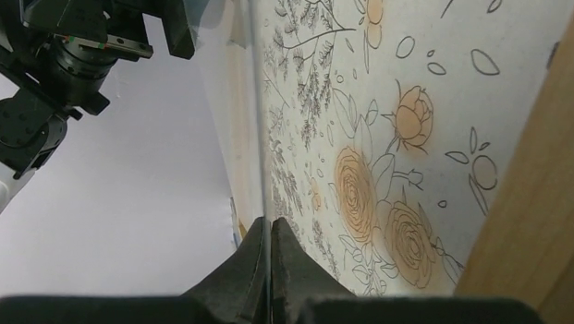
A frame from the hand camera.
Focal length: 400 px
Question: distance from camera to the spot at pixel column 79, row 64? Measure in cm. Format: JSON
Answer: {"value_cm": 36.2}

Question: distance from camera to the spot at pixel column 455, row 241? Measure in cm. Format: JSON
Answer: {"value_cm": 10.2}

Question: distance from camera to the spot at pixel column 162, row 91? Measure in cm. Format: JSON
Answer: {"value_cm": 56.8}

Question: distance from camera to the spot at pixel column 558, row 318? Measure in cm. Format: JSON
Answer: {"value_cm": 6.3}

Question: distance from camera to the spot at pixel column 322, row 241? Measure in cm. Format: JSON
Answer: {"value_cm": 21.4}

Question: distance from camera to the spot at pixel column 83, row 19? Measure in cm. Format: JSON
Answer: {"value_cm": 31.5}

